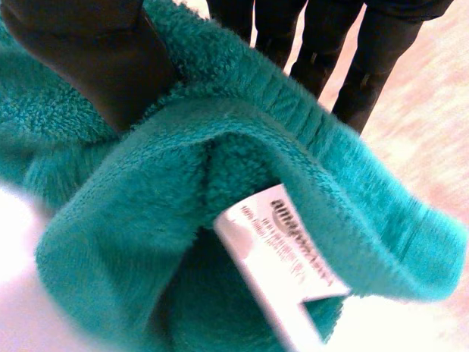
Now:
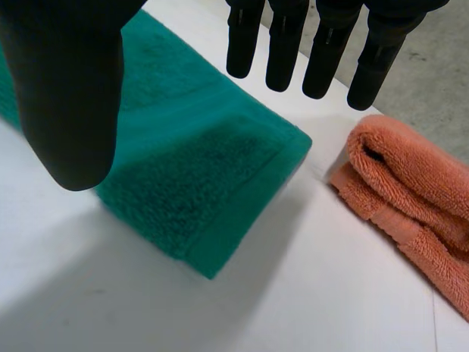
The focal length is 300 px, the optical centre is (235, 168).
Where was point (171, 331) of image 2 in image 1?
out of view
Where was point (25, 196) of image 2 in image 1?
out of view
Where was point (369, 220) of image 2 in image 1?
out of view
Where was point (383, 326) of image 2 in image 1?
out of view
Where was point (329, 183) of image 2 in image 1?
out of view
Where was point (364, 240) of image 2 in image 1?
out of view
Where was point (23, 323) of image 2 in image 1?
out of view
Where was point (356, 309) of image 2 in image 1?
out of view
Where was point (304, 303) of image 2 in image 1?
out of view
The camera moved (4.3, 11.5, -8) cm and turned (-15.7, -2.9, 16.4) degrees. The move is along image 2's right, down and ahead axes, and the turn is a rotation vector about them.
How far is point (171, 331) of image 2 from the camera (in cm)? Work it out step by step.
Match in image 1: out of view, so can't triangulate
Estimated depth: about 11.5 cm
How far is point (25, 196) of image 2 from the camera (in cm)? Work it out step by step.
Match in image 1: out of view, so can't triangulate
Estimated depth: about 12.3 cm
